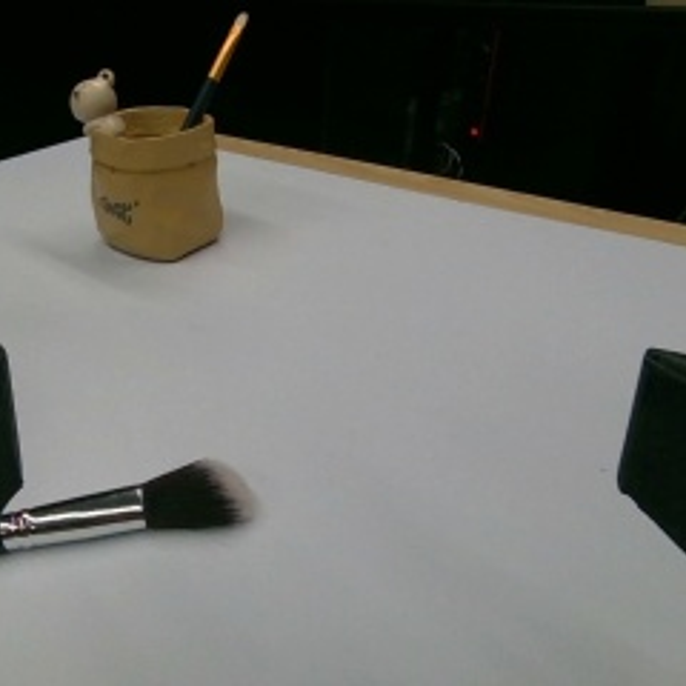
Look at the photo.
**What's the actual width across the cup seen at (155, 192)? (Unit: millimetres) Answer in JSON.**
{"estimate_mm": 75}

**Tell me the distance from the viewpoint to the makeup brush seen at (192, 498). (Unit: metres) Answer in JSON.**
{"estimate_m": 0.204}

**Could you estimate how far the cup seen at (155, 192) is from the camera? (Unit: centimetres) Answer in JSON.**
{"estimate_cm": 36.1}

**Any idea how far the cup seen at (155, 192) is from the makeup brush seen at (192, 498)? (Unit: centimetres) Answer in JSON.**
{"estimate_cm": 21.2}

